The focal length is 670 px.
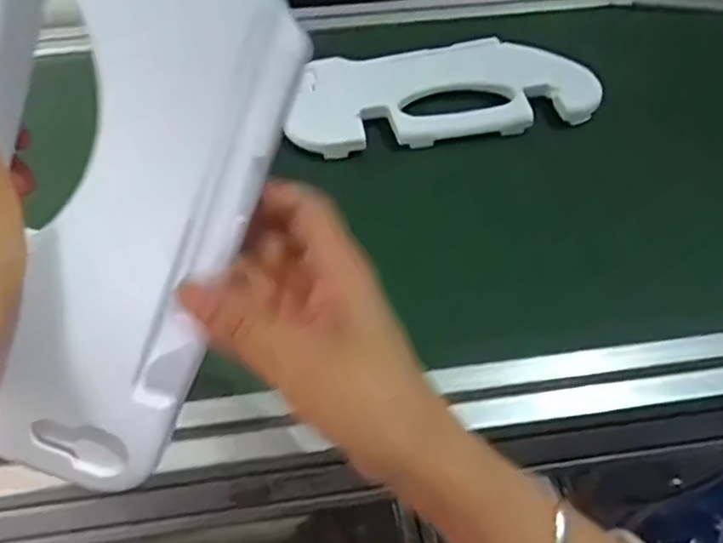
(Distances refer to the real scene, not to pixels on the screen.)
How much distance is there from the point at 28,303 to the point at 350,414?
0.425ft

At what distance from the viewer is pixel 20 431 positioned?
0.276 metres

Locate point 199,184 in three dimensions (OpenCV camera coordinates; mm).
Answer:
(-58, -31, 241)

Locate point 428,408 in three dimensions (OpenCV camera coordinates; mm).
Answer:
(24, 49, 241)

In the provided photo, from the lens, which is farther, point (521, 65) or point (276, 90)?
point (521, 65)

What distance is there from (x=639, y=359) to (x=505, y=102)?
0.883 feet

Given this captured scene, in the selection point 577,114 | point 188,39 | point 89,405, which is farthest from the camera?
point 577,114

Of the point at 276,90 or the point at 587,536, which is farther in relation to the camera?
the point at 587,536

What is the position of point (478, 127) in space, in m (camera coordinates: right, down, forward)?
(0.098, -0.121, 0.558)

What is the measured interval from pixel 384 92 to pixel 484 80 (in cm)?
8.9

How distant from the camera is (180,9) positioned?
8.60 inches

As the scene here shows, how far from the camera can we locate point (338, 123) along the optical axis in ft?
1.801

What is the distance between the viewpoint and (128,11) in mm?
220

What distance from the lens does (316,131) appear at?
0.544 metres

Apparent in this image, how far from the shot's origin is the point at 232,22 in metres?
0.219

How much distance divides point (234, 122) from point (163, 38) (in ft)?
0.115

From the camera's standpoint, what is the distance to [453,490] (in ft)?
0.789

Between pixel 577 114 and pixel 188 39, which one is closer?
pixel 188 39

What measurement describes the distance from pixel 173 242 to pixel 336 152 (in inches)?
12.08

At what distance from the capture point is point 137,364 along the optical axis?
0.856ft

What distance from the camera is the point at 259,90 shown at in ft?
0.749

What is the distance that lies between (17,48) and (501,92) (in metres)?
0.418

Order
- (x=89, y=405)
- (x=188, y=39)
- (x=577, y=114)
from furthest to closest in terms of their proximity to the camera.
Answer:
(x=577, y=114) > (x=89, y=405) > (x=188, y=39)
